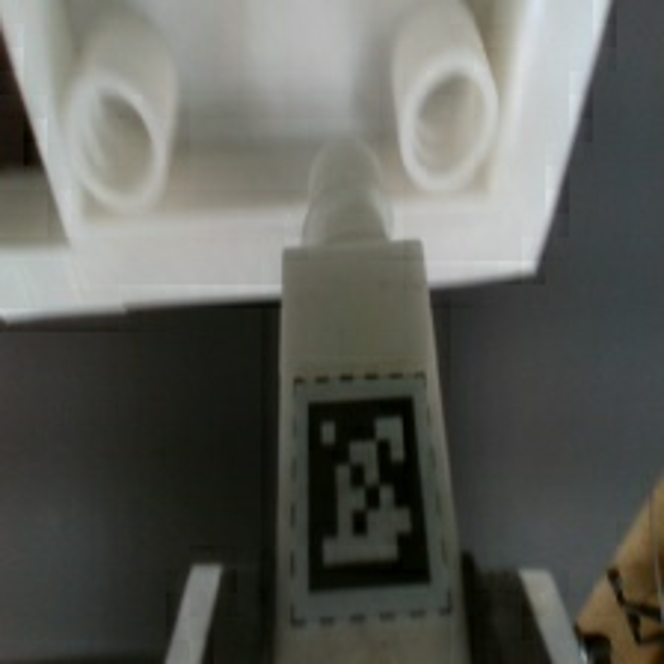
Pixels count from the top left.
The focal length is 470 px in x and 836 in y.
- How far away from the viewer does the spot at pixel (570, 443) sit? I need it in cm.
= 30.2
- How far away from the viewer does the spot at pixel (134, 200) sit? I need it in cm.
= 17.0
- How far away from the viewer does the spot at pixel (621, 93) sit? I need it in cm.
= 19.6
